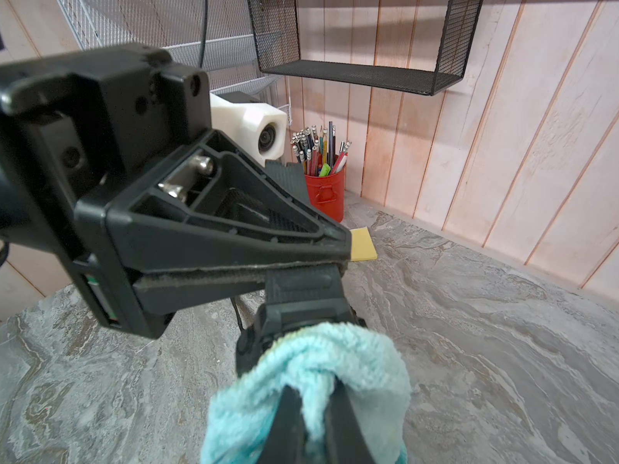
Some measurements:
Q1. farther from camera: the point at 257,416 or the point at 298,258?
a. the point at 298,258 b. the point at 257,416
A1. a

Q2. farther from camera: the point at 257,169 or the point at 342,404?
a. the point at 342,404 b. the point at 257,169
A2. b

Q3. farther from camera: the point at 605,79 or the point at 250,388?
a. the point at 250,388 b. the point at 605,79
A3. b

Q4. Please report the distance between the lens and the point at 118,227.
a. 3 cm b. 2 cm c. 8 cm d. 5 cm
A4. c

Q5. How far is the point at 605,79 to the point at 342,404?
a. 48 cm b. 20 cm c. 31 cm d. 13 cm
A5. a

